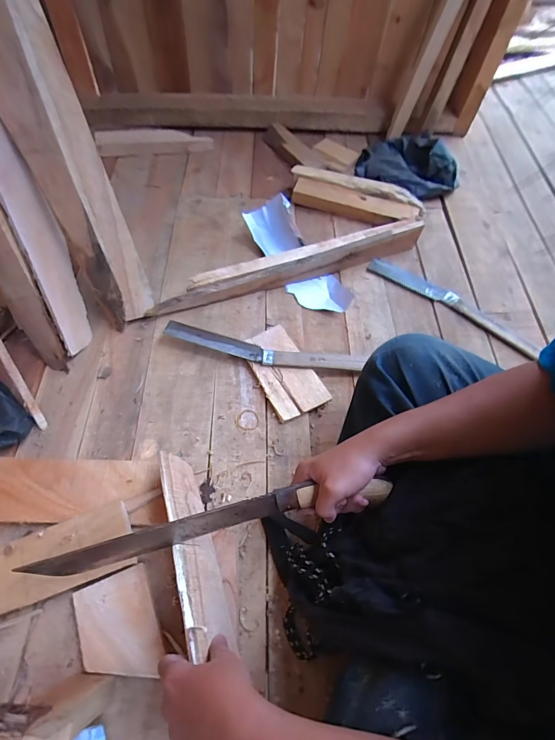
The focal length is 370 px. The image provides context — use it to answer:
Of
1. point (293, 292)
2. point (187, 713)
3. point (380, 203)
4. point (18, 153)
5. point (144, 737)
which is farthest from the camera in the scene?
point (380, 203)

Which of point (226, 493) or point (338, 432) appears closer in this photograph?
point (226, 493)

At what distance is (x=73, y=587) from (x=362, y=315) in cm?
66.5

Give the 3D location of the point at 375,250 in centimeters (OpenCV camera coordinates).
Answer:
(20.6, -24.6, 83.2)

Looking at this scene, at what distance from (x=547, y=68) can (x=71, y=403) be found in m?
1.902

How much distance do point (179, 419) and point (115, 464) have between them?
12.3 cm

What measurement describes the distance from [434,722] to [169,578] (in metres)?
0.338

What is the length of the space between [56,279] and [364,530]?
0.619 metres

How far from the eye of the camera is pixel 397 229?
32.67 inches

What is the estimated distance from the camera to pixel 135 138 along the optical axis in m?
1.049

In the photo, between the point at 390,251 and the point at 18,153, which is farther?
the point at 390,251

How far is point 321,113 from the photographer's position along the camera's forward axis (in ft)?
3.706

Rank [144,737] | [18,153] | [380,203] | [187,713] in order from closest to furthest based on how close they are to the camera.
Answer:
1. [187,713]
2. [144,737]
3. [18,153]
4. [380,203]

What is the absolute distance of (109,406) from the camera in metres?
0.614

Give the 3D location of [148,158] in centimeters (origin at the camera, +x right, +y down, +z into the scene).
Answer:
(-34.8, -55.1, 102.6)

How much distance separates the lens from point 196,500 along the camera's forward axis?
49.4 cm

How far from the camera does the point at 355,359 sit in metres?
0.673

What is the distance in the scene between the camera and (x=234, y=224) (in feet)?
2.928

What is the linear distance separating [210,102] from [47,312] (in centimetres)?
87.8

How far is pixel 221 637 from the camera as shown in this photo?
364mm

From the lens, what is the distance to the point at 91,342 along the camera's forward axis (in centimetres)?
67.0

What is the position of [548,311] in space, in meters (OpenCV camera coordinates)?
(0.563, -0.111, 0.823)

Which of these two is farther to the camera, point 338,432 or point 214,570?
point 338,432
